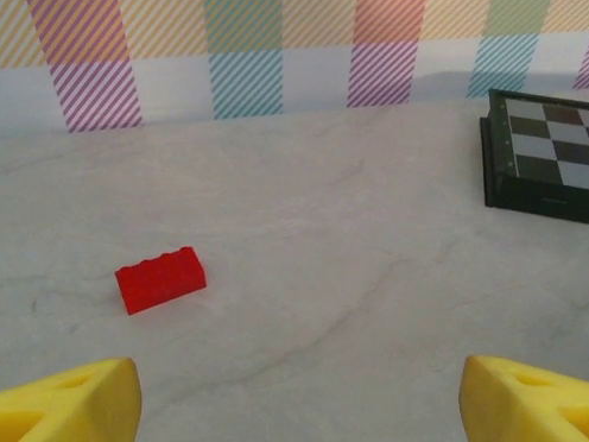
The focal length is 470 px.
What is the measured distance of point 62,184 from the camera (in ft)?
1.55

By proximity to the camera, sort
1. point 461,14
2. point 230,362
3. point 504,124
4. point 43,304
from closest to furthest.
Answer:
point 230,362 → point 43,304 → point 504,124 → point 461,14

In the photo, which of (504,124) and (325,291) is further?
(504,124)

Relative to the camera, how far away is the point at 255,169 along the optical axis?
50.0 cm

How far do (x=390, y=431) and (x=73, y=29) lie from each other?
485mm

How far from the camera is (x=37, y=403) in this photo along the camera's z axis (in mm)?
74

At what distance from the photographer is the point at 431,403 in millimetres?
312

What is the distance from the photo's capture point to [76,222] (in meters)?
0.43

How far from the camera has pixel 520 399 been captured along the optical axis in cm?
7.2

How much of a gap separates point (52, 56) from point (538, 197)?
0.52m

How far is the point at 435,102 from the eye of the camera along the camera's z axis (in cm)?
61.8

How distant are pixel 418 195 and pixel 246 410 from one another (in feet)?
0.90

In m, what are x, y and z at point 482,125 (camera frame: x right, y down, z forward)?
(0.233, -0.118, 0.569)

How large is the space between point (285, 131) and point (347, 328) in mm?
282

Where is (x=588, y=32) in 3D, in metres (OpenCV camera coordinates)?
(0.405, -0.259, 0.626)

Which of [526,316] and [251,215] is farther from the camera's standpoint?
[251,215]

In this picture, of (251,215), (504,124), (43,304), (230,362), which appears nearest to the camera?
(230,362)

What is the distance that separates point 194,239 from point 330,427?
20.2 centimetres

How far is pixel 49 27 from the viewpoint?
18.84 inches

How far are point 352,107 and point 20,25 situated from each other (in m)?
0.39

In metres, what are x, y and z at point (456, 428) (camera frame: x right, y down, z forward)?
(0.104, 0.132, 0.300)

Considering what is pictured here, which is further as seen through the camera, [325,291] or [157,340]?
[325,291]

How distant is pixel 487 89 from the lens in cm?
65.0
